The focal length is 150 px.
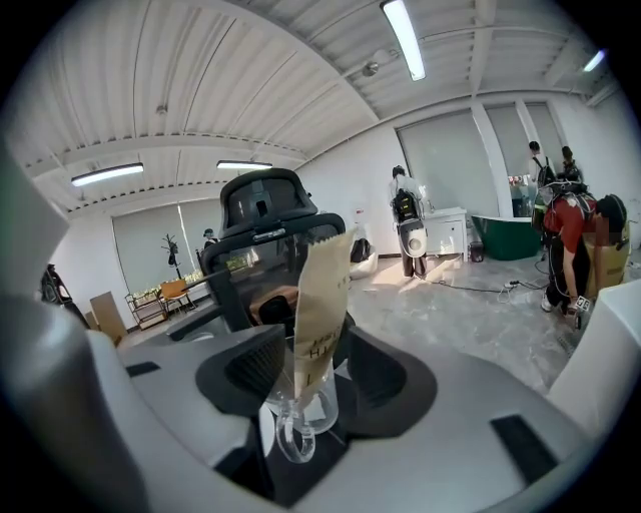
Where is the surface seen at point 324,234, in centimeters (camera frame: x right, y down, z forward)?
(1.2, -6.3, 51.2)

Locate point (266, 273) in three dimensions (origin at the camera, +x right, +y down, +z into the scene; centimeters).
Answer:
(-18.2, 6.7, 49.3)

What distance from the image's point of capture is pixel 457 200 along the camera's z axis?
2.11 metres

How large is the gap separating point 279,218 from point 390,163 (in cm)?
308.2

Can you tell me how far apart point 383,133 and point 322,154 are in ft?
4.88

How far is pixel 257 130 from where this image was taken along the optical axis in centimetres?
207.1

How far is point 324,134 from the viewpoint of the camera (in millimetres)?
2725

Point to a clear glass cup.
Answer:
(299, 407)

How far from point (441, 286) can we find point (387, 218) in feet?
5.84

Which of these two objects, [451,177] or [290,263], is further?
[451,177]

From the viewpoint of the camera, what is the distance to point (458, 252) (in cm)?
192.5

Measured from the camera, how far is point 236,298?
278mm

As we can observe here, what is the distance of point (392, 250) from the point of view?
3038mm

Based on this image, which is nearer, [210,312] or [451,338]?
[210,312]

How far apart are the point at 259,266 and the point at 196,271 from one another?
401.9 cm

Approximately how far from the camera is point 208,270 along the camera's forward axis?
1.415 feet

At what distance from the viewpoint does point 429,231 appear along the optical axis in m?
2.14

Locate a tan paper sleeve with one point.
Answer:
(322, 300)

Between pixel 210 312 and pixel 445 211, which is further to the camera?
pixel 445 211
